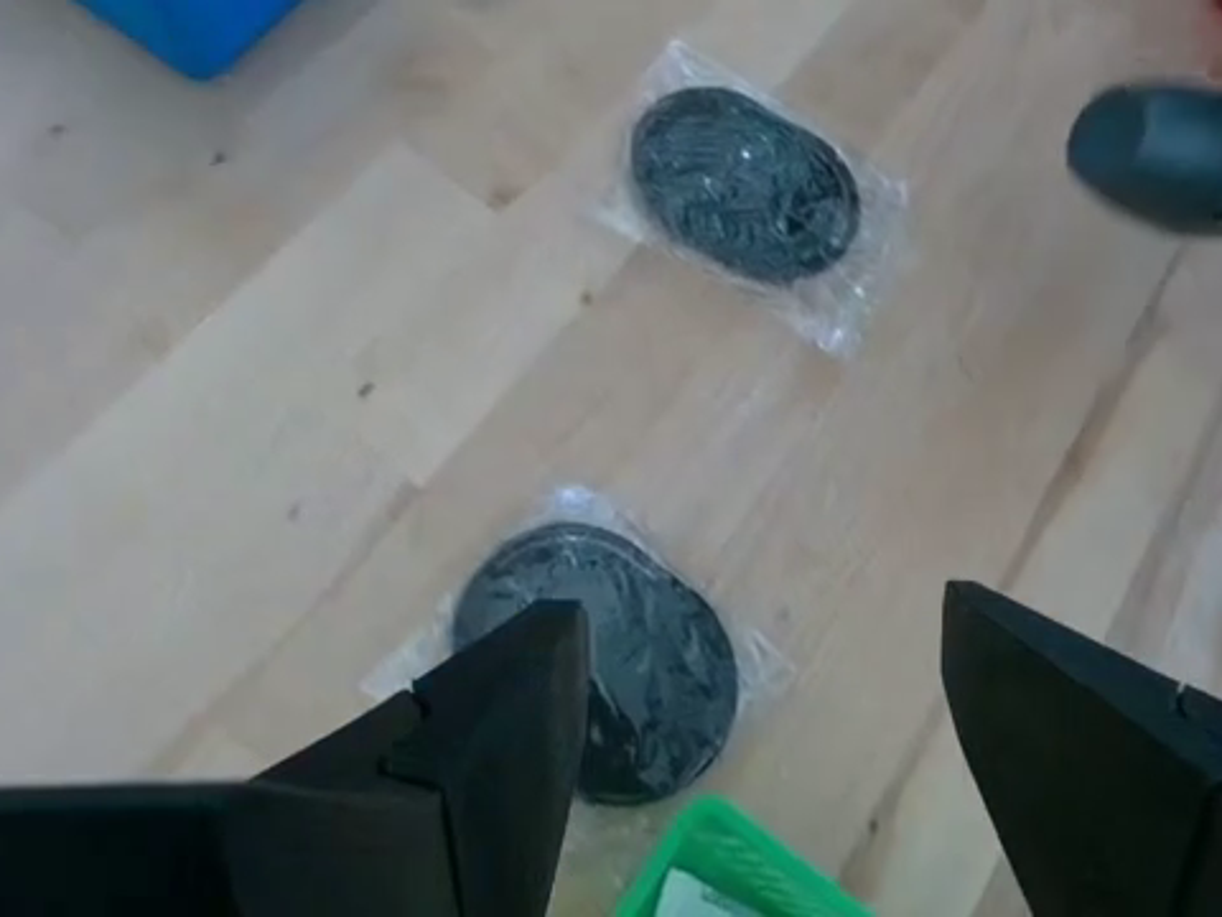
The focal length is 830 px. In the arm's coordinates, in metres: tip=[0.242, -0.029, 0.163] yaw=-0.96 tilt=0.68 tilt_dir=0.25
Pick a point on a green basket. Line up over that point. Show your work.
Green basket: pixel (719, 844)
Spot straight below the gripper: (572, 669)
Gap right in the picture ≈ 0.033 m
Gap up in the picture ≈ -0.047 m
Picture right, in the arm's axes = (cos(yaw), sin(yaw)) = (cos(-0.96), sin(-0.96)) = (0.574, -0.819)
Picture up, in the arm's axes = (-sin(yaw), cos(yaw)) = (0.819, 0.574)
Move = gap right × picture right + gap up × picture up = 0.033 × (0.574, -0.819) + (-0.047) × (0.819, 0.574) = (-0.020, -0.054) m
Goal = tip + move = (0.242, -0.029) + (-0.020, -0.054) = (0.222, -0.083) m
Length of the move = √((-0.020)² + (-0.054)²) = 0.058 m
Lined up before the move (within 0.02 m)? 0.058 ≥ 0.02, so no
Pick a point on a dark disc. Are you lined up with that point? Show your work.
Dark disc: pixel (663, 691)
Spot straight below the gripper: (572, 669)
Gap right in the picture ≈ 0.028 m
Gap up in the picture ≈ -0.006 m
Picture right, in the arm's axes = (cos(yaw), sin(yaw)) = (cos(-0.96), sin(-0.96)) = (0.574, -0.819)
Picture up, in the arm's axes = (-sin(yaw), cos(yaw)) = (0.819, 0.574)
Move = gap right × picture right + gap up × picture up = 0.028 × (0.574, -0.819) + (-0.006) × (0.819, 0.574) = (0.011, -0.026) m
Goal = tip + move = (0.242, -0.029) + (0.011, -0.026) = (0.253, -0.055) m
Length of the move = √(0.011² + (-0.026)²) = 0.028 m
Lined up (within 0.02 m)? 0.028 ≥ 0.02, so no
